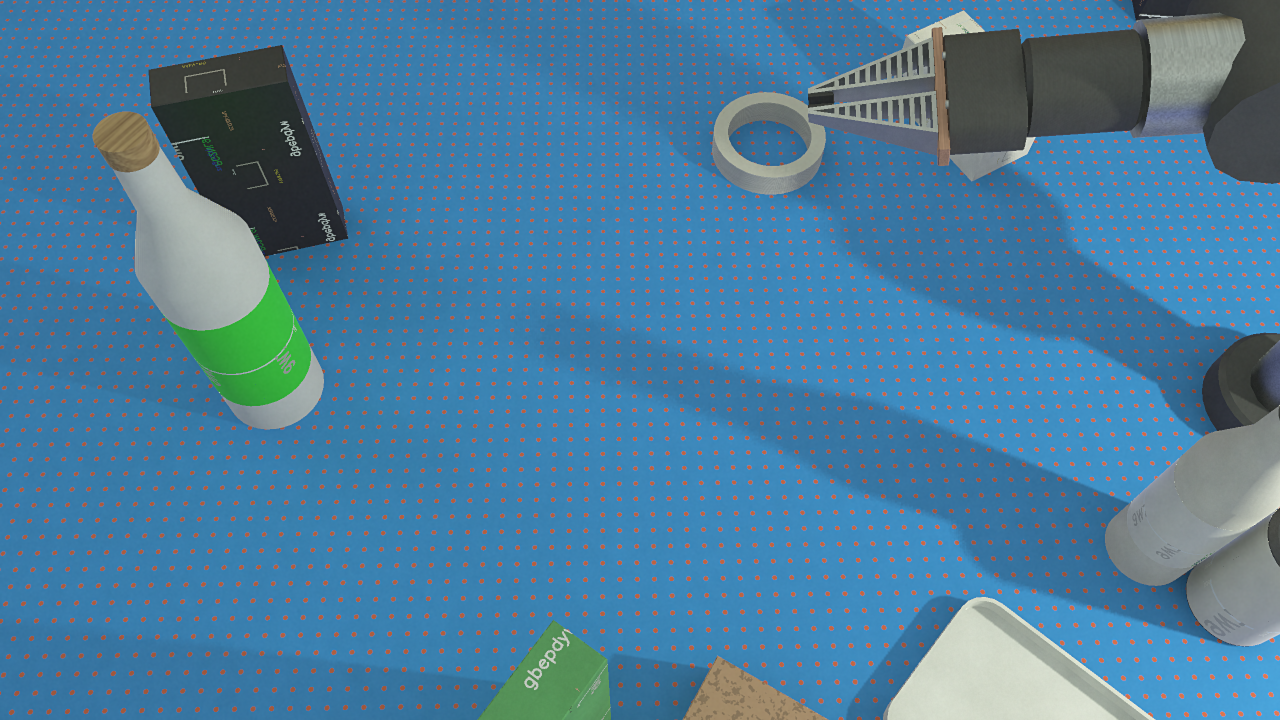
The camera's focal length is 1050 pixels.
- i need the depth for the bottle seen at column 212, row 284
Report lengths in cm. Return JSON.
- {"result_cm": 66.8}
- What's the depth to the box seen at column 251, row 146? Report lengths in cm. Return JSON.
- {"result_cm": 80.0}
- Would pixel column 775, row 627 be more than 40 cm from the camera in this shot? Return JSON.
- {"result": true}
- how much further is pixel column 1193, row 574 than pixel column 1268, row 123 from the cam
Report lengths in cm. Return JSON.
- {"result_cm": 23.6}
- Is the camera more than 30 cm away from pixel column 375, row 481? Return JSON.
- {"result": true}
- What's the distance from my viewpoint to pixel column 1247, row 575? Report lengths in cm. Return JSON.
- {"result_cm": 69.3}
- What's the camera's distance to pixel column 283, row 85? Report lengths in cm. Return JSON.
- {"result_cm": 75.9}
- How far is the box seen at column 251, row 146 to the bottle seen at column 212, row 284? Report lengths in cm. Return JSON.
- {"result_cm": 17.6}
